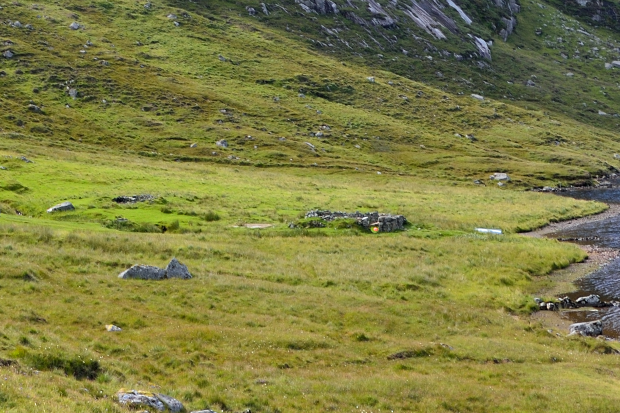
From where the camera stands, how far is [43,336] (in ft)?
103

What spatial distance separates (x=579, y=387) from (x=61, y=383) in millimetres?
23932

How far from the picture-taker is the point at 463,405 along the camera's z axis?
111 ft

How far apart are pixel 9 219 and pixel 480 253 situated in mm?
40582

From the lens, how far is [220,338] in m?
38.5

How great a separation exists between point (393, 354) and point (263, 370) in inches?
329

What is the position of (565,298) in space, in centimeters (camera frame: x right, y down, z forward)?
(1868, 674, 6053)

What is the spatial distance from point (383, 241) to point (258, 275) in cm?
2000

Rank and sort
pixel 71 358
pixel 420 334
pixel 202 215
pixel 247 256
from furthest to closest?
pixel 202 215 > pixel 247 256 > pixel 420 334 > pixel 71 358

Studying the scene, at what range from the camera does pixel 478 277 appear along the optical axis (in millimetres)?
61792

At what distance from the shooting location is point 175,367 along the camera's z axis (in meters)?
32.9

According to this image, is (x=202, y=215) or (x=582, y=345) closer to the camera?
(x=582, y=345)

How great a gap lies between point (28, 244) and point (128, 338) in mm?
19379

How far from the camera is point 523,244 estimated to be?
7633cm

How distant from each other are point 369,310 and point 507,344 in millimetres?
8082

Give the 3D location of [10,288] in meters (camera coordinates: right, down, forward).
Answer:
(-16.07, 4.44, 39.65)

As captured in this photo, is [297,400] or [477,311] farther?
[477,311]

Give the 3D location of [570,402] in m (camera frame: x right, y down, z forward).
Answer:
(10.95, 8.37, 35.17)

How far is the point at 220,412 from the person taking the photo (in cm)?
2859

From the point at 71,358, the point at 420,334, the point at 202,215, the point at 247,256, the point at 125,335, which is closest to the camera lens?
the point at 71,358

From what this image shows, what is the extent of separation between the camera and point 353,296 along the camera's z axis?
50511mm

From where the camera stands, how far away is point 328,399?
32.0 metres

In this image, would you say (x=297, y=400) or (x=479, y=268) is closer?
(x=297, y=400)
